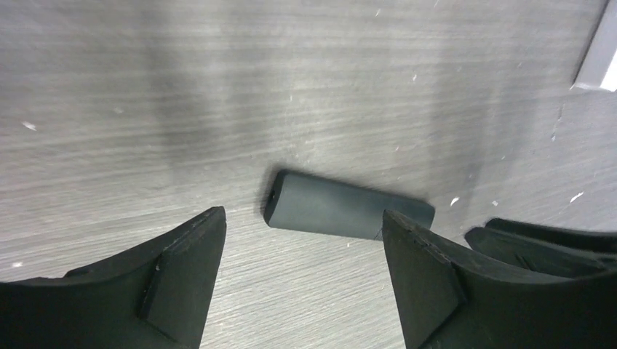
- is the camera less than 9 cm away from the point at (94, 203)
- no
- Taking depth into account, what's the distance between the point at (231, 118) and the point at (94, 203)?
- 85 mm
